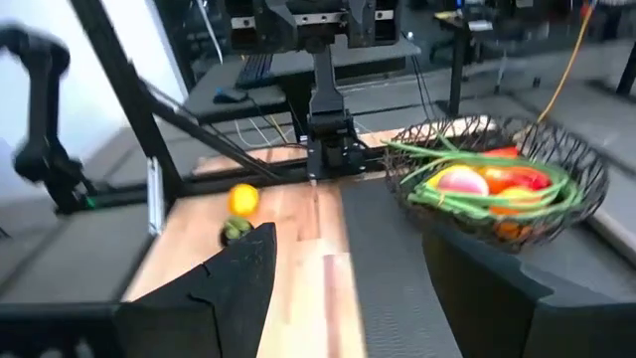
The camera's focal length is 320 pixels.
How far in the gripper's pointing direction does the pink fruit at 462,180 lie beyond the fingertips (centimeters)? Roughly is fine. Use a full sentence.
The pink fruit at 462,180 lies ahead of the gripper tips, along the gripper axis, by 37 cm.
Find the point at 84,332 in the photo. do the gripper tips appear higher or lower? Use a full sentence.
The gripper tips are higher in the photo.
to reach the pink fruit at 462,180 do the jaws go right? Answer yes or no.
yes
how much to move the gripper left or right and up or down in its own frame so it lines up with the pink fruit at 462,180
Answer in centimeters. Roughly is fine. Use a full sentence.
To line the gripper up with the pink fruit at 462,180 in its own frame, it should move 20 cm to the right and 12 cm down.
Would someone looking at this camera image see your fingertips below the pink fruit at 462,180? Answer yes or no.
Yes.
